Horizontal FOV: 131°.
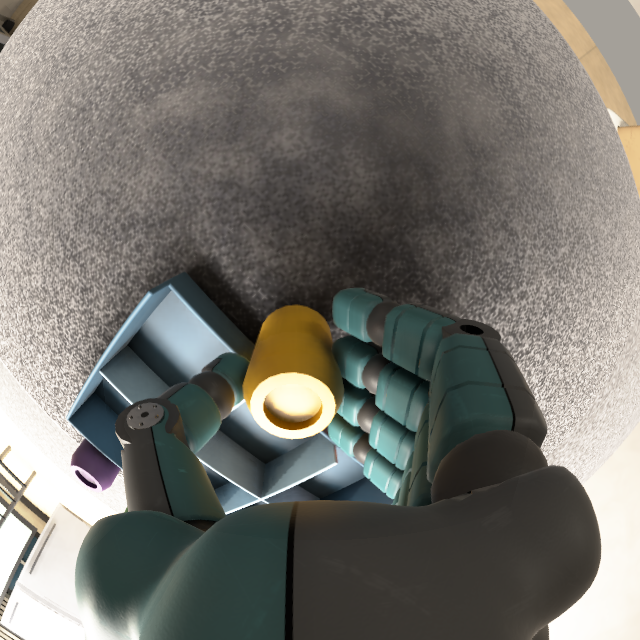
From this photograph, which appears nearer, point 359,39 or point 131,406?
point 131,406

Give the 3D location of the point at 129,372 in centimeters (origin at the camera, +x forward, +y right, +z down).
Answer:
(20.7, -16.9, 4.7)

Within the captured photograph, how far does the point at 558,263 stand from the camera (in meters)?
0.220

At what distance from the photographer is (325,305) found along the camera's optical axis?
8.89 inches

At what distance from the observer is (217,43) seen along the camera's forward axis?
0.138 m

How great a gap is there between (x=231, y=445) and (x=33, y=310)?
0.950 ft

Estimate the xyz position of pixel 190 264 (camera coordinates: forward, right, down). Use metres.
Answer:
(0.207, -0.105, -0.045)

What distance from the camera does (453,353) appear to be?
7.8 cm

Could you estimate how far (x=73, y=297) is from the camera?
208mm

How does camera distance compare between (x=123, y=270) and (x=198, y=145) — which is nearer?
(x=198, y=145)

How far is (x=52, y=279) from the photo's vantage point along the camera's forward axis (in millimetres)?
198

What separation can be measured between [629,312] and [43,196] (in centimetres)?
79.6

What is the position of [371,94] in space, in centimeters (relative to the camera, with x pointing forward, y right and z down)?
(16.5, 4.0, -17.4)

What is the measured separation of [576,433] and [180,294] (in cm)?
64.4

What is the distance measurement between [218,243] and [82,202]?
15.0 centimetres

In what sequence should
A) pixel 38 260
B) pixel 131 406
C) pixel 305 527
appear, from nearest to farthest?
pixel 305 527
pixel 131 406
pixel 38 260

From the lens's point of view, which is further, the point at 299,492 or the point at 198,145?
the point at 299,492

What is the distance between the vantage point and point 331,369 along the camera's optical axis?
0.465 ft

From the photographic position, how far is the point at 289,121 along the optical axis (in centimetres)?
17.2

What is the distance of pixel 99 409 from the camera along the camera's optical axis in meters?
0.235

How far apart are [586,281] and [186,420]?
16.22 inches

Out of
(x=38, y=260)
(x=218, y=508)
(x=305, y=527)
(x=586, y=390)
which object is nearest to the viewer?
(x=305, y=527)

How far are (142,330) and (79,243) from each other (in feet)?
0.360
